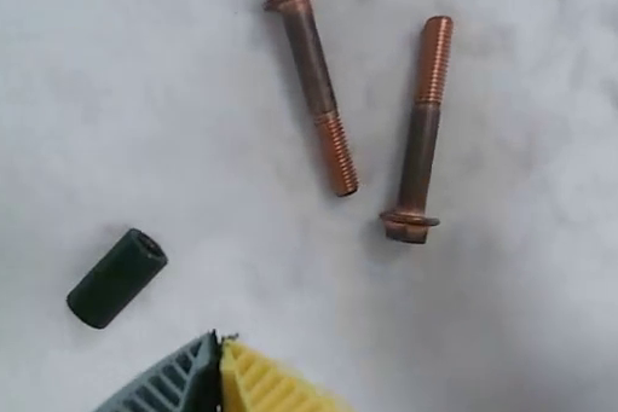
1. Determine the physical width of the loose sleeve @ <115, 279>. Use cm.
1.8 cm.
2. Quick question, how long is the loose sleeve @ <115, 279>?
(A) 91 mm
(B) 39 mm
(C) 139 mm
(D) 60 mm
B
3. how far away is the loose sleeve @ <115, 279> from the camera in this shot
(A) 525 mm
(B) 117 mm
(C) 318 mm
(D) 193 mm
D
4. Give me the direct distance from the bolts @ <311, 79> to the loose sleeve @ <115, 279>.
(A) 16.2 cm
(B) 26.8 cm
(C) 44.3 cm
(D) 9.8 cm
D
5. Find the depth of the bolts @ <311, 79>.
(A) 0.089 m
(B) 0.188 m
B
